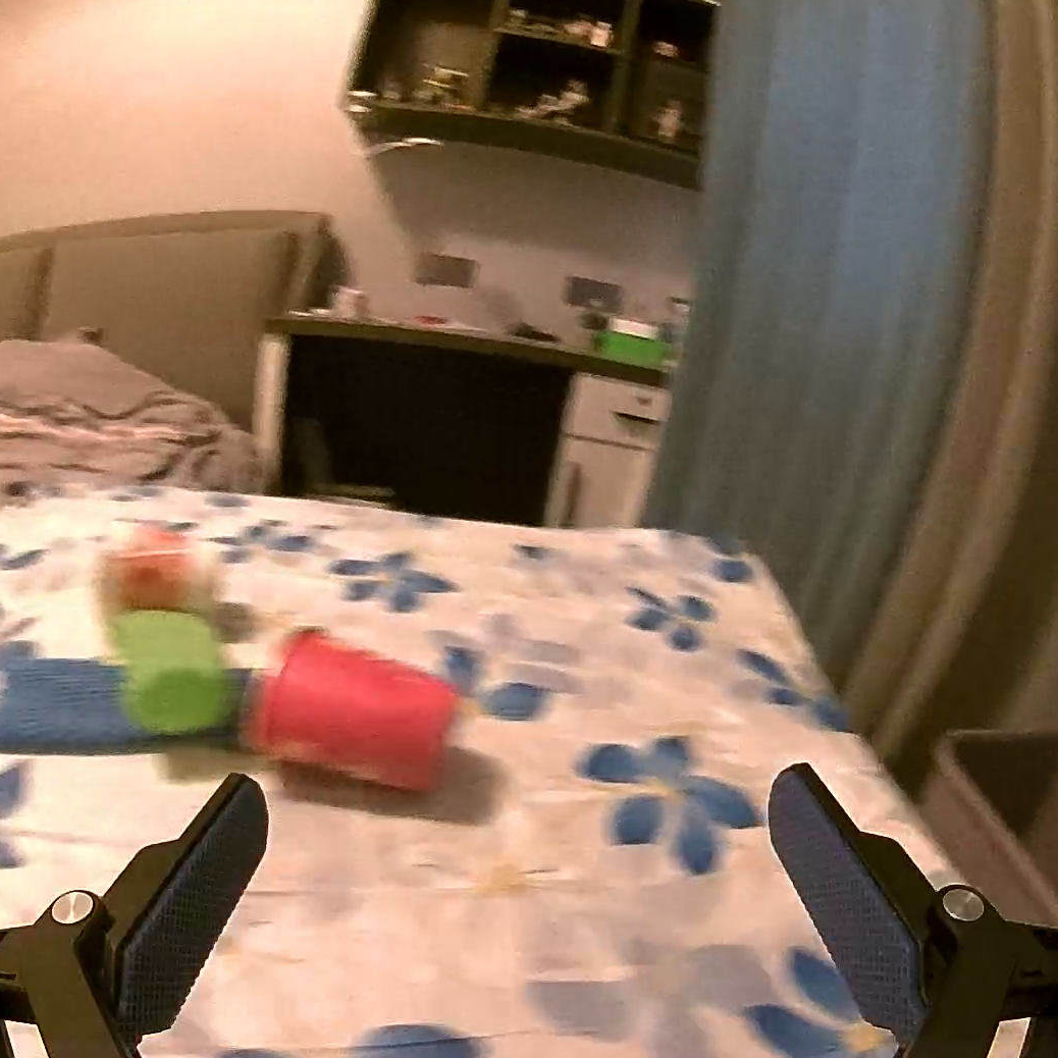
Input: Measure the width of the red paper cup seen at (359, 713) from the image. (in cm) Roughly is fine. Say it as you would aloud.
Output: Six centimetres
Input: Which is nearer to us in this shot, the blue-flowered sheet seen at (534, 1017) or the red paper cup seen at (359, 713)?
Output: The blue-flowered sheet
